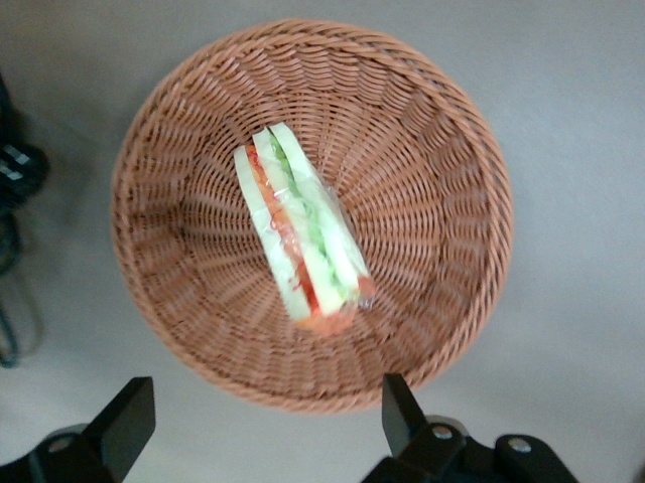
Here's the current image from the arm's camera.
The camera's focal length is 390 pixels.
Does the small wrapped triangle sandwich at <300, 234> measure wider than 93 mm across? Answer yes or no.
no
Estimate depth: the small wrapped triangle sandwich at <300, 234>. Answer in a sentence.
In this image, the depth of the small wrapped triangle sandwich at <300, 234> is roughly 23 cm.
